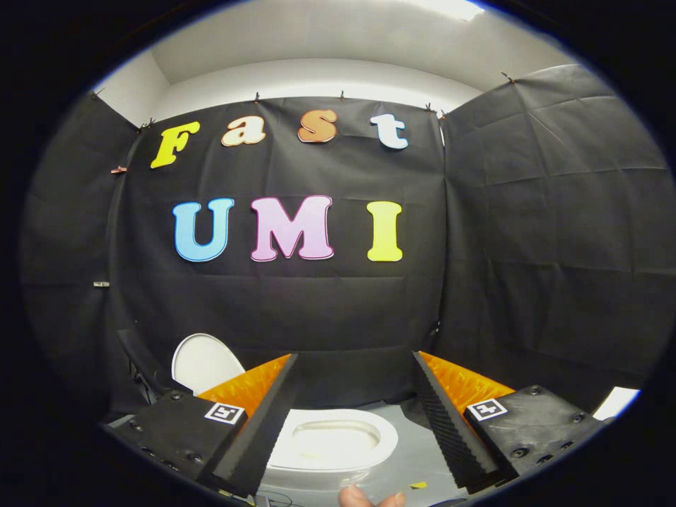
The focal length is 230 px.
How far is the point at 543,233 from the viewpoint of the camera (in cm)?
59.7

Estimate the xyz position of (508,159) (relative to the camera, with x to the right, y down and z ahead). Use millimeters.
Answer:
(724, -484, 717)

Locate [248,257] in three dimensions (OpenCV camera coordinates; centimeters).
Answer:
(-38.4, 1.6, 94.4)

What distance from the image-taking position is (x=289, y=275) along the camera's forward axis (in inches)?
37.66

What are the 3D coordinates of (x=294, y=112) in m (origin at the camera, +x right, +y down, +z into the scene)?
(-0.252, -0.879, 1.016)

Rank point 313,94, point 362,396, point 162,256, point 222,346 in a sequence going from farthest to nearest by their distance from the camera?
point 313,94
point 362,396
point 162,256
point 222,346

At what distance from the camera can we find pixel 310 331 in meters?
0.940

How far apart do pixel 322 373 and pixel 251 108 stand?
1628 millimetres

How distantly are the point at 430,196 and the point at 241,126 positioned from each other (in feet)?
3.566

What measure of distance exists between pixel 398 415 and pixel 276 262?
1.221m

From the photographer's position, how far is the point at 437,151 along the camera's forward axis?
1082 mm

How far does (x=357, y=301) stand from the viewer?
38.62 inches

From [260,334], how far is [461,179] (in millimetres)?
1276

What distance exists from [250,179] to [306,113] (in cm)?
53.1

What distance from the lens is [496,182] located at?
31.55 inches

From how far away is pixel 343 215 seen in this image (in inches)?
39.93

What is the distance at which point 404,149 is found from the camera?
1064 mm

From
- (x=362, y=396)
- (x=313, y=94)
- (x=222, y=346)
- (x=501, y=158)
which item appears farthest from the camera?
(x=313, y=94)

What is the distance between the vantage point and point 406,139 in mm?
1067

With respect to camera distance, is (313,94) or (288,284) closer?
(288,284)

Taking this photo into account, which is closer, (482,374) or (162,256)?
(482,374)

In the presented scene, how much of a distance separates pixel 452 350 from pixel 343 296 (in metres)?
0.650
